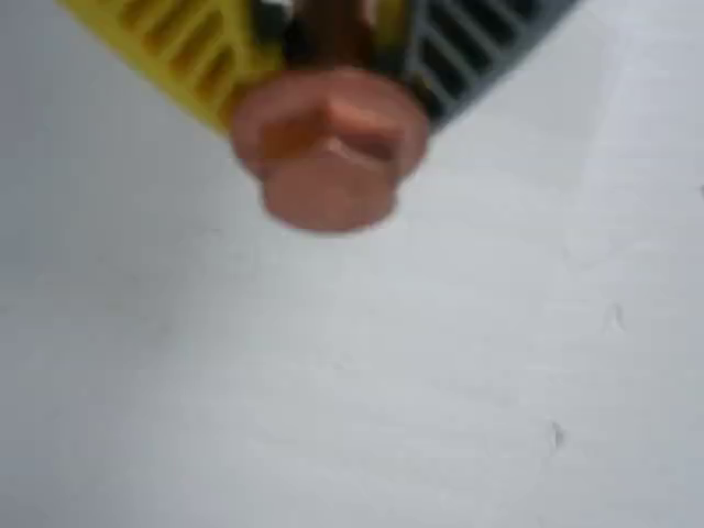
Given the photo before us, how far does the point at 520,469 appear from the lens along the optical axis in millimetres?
210

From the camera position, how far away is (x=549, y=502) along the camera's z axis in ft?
0.67

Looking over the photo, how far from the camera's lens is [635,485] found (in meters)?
0.20

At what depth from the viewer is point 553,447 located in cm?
21.0

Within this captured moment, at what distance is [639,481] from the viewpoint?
0.651 ft

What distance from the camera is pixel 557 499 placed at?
20.2cm

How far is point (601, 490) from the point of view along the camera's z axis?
0.20 meters

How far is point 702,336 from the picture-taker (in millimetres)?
215

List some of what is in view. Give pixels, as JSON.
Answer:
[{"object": "copper bolt", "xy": [331, 149]}]
